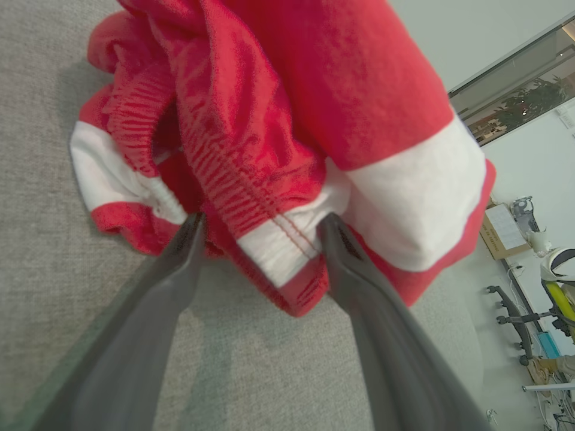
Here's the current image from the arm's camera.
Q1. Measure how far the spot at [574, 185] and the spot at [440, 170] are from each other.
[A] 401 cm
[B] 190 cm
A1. A

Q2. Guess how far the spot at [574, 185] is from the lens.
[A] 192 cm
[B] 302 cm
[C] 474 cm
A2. B

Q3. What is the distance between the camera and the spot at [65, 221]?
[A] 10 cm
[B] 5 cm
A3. A

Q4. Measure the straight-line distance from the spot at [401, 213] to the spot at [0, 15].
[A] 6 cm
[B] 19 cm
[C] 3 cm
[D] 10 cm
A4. B

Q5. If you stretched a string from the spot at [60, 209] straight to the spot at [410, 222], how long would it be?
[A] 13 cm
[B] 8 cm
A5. A

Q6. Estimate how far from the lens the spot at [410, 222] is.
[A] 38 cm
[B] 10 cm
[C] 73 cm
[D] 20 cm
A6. B

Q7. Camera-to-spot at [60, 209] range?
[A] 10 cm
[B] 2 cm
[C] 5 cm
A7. A

